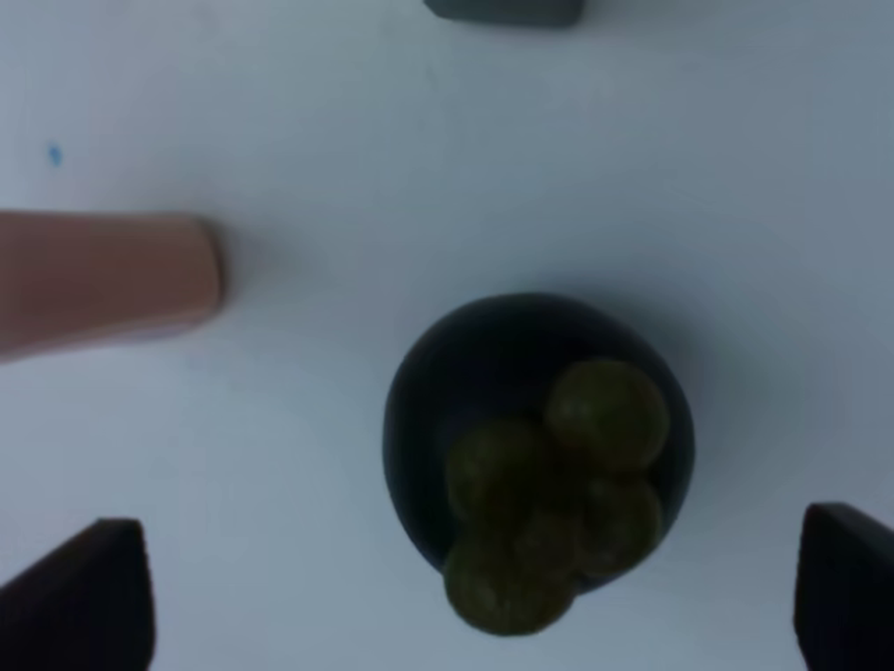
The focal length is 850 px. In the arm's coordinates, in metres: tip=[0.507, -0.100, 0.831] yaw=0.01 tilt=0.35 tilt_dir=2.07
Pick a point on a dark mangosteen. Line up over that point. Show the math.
Dark mangosteen: pixel (538, 448)
Going straight down, the gripper lands at: (484, 504)
Error right in the image ≈ 0.008 m
Error up in the image ≈ 0.009 m
Image right, in the arm's axes = (cos(yaw), sin(yaw)) = (cos(0.01), sin(0.01)) = (1.000, 0.010)
Image up, in the arm's axes = (-sin(yaw), cos(yaw)) = (-0.010, 1.000)
Move = error right × image right + error up × image up = 0.008 × (1.000, 0.010) + 0.009 × (-0.010, 1.000) = (0.008, 0.009) m
New position = tip + move = (0.507, -0.100) + (0.008, 0.009) = (0.515, -0.091) m
Distance to move = √(0.008² + 0.009²) = 0.012 m
Lined up to begin with (within 0.02 m)? 0.012 < 0.02, so yes
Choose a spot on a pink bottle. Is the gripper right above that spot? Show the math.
Pink bottle: pixel (105, 280)
Going straight down, the gripper lands at: (484, 504)
Error right in the image ≈ -0.077 m
Error up in the image ≈ 0.037 m
Image right, in the arm's axes = (cos(yaw), sin(yaw)) = (cos(0.01), sin(0.01)) = (1.000, 0.010)
Image up, in the arm's axes = (-sin(yaw), cos(yaw)) = (-0.010, 1.000)
Move = error right × image right + error up × image up = -0.077 × (1.000, 0.010) + 0.037 × (-0.010, 1.000) = (-0.077, 0.036) m
New position = tip + move = (0.507, -0.100) + (-0.077, 0.036) = (0.430, -0.064) m
Distance to move = √((-0.077)² + 0.036²) = 0.085 m
Lined up (within 0.02 m)? 0.085 ≥ 0.02, so no
